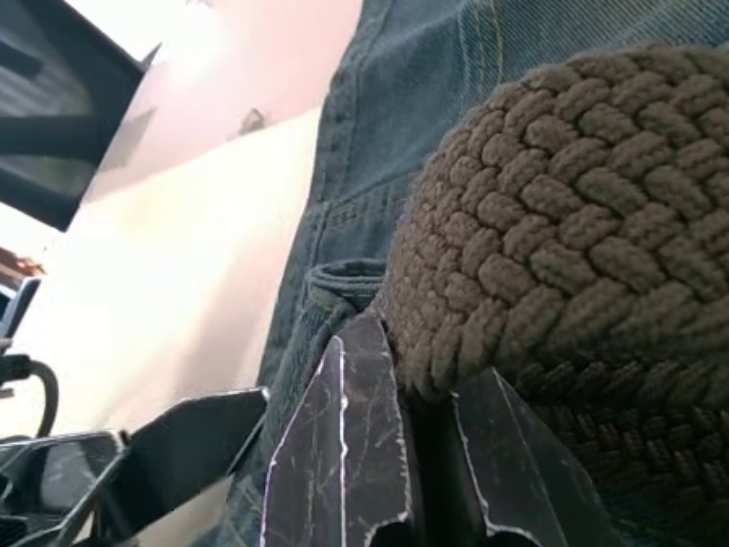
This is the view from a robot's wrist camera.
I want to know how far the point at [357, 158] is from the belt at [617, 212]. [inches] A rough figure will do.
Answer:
7 inches.
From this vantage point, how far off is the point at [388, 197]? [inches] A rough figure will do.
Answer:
8 inches.
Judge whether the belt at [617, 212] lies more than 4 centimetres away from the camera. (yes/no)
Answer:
Yes.
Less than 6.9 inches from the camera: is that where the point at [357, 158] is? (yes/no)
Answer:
No.
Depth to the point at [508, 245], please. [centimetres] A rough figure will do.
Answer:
7 centimetres.
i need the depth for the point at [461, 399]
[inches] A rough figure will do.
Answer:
3 inches.
